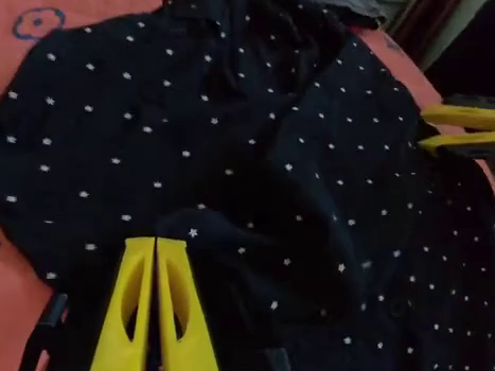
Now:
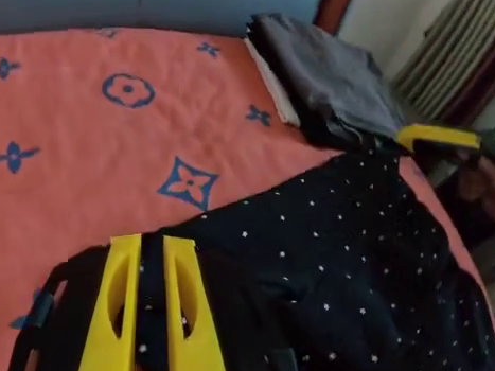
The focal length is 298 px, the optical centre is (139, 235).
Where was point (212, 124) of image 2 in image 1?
hidden
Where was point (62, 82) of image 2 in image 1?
out of view
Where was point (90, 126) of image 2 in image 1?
[0, 69]
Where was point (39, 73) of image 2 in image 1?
out of view
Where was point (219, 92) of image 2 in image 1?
out of view
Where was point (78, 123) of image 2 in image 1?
out of view
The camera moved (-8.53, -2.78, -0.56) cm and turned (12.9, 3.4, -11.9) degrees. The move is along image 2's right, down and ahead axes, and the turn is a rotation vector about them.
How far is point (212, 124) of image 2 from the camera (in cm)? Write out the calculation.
Match in image 1: hidden, so can't triangulate
Depth by eye ≈ 36.7 cm
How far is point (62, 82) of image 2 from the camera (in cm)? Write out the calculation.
Match in image 1: out of view, so can't triangulate
Depth by eye ≈ 35.3 cm
